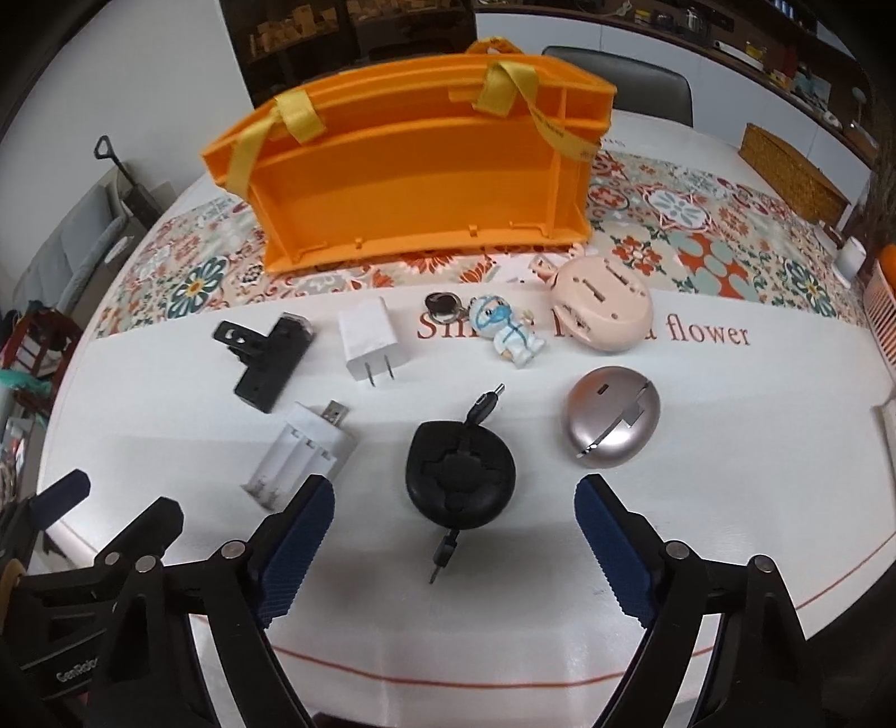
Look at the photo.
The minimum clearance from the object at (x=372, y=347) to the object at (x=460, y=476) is 1.9 in.
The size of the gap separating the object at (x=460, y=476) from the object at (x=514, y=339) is 1.1 in.
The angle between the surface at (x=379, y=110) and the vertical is 20°.
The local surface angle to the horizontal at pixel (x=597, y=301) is 6°.
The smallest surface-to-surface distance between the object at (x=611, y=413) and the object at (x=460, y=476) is 1.2 in.
